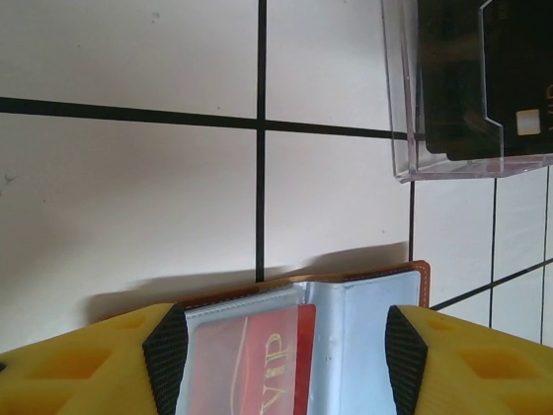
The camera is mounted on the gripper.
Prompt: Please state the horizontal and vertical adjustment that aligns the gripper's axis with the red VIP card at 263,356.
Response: left: 0.3 inches / down: 1.8 inches

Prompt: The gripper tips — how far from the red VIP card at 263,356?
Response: 2.2 inches

